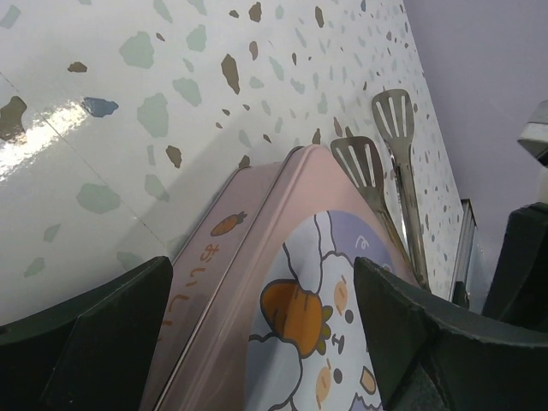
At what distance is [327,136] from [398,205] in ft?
0.560

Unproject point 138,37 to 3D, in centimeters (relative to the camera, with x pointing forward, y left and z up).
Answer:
(16.9, 7.2, 8.7)

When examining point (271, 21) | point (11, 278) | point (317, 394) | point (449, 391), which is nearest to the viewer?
point (449, 391)

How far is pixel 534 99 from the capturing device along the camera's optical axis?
52.8cm

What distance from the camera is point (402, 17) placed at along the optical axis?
18.83 inches

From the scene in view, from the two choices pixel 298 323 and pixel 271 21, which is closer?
pixel 298 323

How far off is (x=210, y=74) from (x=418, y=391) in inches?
7.55

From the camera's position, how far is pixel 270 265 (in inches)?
5.62

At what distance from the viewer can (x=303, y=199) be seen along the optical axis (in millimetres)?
167

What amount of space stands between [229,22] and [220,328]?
192mm

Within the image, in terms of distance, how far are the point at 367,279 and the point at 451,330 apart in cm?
5.6

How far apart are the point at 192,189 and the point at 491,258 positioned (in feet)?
2.750

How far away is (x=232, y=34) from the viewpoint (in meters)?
0.220

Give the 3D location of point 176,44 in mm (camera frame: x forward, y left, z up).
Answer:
(186, 58, 92)

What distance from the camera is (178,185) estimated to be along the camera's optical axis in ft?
0.597

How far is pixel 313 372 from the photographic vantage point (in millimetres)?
151

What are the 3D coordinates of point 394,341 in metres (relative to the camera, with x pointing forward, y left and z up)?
(0.098, -0.034, -0.039)

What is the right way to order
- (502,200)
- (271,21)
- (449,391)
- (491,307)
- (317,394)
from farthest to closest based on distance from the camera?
1. (502,200)
2. (271,21)
3. (491,307)
4. (317,394)
5. (449,391)

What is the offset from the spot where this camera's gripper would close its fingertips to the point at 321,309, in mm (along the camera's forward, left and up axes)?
(14, -29, -25)

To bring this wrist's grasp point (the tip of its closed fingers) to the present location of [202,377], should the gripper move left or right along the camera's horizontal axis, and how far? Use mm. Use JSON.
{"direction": "left", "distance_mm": 18}

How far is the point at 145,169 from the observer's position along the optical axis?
169mm

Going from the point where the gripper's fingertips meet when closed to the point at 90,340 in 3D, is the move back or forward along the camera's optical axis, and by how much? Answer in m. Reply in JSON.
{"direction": "back", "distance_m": 0.066}

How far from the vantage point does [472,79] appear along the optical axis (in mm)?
541

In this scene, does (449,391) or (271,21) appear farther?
(271,21)

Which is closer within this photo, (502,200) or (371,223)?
(371,223)

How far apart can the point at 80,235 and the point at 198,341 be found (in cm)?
7.1

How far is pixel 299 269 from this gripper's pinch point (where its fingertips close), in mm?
19
